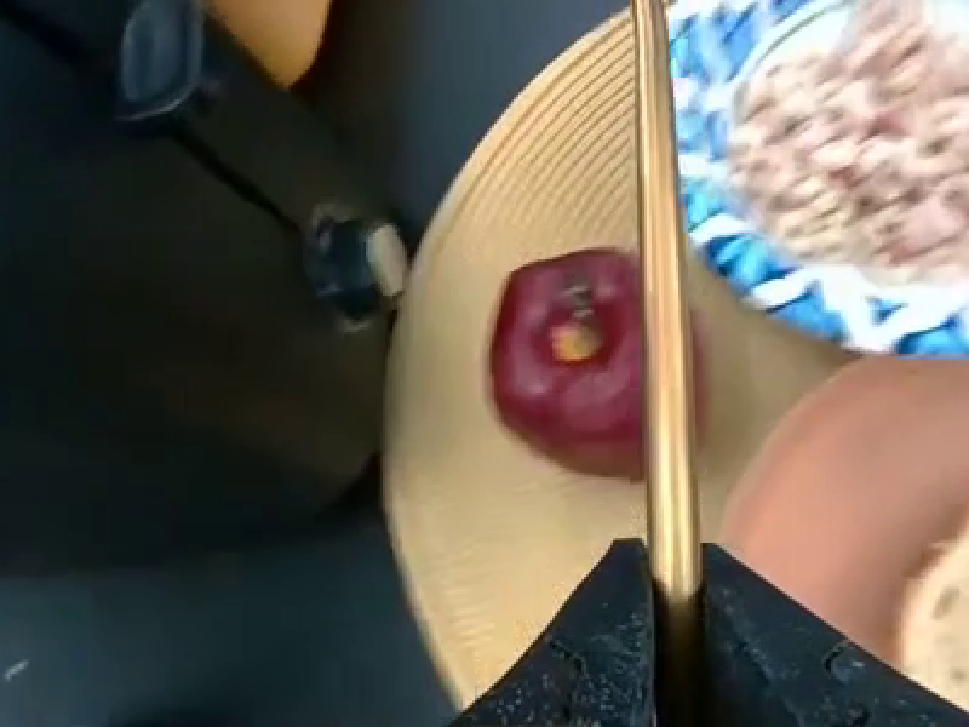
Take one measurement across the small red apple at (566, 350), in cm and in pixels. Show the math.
Real size ≈ 5.6 cm
Edges: (566, 255), (566, 466)
Size in the image = 466 - 255 = 211 px
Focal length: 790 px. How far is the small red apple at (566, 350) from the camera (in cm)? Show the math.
Distance from the camera = focal length · real size / size in the image = 790 · 5.6 / 211 = 21.0 cm
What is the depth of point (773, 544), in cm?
25.3
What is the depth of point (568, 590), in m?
0.267
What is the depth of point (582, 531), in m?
0.270
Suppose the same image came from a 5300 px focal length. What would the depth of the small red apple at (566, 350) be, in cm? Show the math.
Distance from the camera = focal length · real size / size in the image = 5300 · 5.6 / 211 = 140.7 cm
